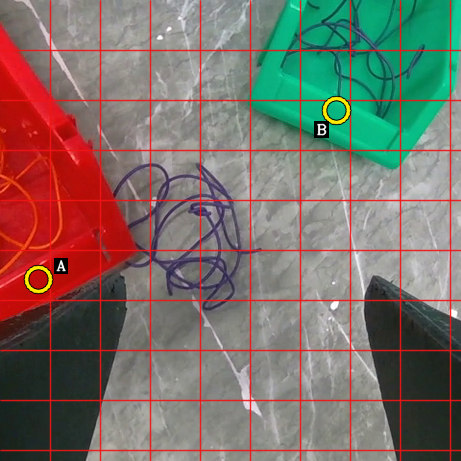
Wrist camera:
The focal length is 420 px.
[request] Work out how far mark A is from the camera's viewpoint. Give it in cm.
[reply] approx. 19.8 cm
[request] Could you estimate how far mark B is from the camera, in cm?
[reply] approx. 27.9 cm
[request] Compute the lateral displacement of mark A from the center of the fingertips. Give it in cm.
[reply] left by 10.1 cm
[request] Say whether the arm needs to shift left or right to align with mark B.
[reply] right
